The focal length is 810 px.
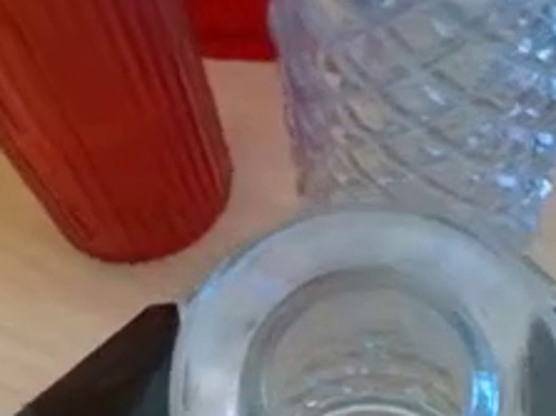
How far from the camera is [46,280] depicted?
0.215 meters

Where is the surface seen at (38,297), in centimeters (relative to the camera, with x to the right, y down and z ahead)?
(-6.2, 2.3, 21.2)

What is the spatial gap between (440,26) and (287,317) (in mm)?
44

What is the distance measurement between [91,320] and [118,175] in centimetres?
4.7

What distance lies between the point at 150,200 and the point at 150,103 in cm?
3.2

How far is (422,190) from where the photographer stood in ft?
0.461

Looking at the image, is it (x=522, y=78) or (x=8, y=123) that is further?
(x=8, y=123)

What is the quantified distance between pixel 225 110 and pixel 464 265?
146mm

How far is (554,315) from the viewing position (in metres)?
0.096

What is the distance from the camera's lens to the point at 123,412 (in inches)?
2.87

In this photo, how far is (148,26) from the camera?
0.154m

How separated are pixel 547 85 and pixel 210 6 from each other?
0.126 metres

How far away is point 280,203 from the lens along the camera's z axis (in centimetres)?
21.8

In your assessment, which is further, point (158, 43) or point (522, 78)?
point (158, 43)

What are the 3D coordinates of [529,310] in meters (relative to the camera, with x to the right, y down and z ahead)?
(0.031, 0.012, 0.098)

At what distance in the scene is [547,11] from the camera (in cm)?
10.9

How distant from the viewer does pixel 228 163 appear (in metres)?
0.219

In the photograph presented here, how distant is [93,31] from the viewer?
0.480 feet

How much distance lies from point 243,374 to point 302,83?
2.20 inches

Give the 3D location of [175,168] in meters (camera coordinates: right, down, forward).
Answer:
(-0.024, -0.009, 0.188)

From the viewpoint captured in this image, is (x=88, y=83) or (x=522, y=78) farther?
(x=88, y=83)
